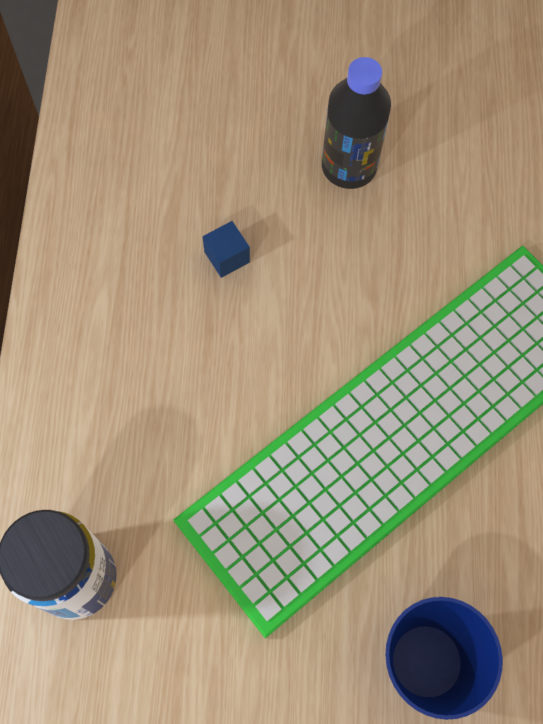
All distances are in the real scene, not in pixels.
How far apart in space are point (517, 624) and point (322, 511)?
0.638 ft

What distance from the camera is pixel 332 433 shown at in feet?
2.822

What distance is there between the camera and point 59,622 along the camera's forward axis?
0.813m

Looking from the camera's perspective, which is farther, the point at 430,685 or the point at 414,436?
the point at 414,436

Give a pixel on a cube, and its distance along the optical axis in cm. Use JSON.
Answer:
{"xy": [226, 249], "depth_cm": 90.2}

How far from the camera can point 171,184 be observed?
0.964m

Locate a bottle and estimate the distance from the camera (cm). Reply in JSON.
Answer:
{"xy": [355, 126], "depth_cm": 86.4}

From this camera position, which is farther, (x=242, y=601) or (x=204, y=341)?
(x=204, y=341)

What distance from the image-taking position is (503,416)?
86.8 centimetres

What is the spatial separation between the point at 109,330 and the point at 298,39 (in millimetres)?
391

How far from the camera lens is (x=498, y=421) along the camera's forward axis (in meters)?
0.863

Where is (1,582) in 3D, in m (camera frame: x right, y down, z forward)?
(-0.237, 0.193, 0.824)

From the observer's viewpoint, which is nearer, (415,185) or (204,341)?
(204,341)

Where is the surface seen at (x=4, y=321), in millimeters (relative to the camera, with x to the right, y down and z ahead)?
(-415, -63, 1461)

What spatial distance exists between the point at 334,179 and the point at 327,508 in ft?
1.115

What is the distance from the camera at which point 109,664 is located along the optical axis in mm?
802

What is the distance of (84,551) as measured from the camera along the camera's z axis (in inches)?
27.36

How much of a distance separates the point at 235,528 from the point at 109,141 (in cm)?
43.0

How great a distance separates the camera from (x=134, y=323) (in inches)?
35.84
